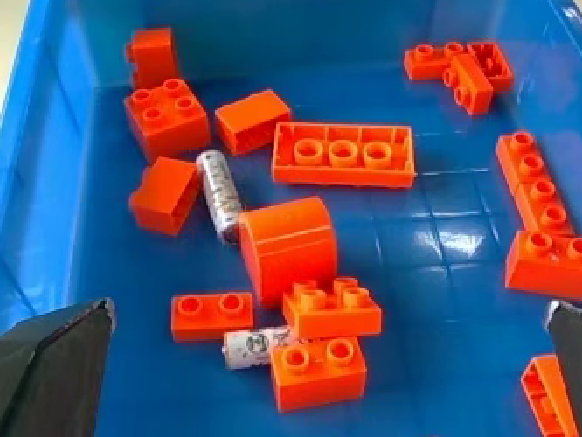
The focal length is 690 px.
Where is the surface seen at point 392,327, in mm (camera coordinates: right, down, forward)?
(37, 41, 255)

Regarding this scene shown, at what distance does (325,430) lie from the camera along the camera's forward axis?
22.7 cm

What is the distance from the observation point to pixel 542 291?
10.38 inches

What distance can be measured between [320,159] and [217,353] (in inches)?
3.88

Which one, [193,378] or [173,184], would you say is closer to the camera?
[193,378]

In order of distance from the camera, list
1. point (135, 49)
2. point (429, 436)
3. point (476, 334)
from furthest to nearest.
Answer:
point (135, 49), point (476, 334), point (429, 436)

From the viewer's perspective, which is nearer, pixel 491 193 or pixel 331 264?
pixel 331 264

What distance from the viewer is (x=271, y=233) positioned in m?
0.244

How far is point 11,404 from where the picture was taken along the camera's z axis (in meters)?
0.065

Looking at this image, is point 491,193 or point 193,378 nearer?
point 193,378

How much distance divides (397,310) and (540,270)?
55mm

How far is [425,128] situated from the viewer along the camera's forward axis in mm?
330

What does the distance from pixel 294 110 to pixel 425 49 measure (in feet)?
0.242

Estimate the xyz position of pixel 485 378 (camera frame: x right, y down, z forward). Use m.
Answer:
(0.068, 0.056, 0.240)

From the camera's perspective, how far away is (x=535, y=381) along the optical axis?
0.231 metres

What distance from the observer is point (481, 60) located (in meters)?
0.355

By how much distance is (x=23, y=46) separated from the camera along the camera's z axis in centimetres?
28.2

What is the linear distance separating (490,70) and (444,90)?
0.075 ft

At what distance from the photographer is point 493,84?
33.8 centimetres

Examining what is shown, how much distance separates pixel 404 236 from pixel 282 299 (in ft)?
0.211

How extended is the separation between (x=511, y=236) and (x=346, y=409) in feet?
0.346

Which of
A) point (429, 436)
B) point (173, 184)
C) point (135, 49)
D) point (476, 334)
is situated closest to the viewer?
point (429, 436)

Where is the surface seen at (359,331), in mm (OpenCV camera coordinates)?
(23, 38, 232)
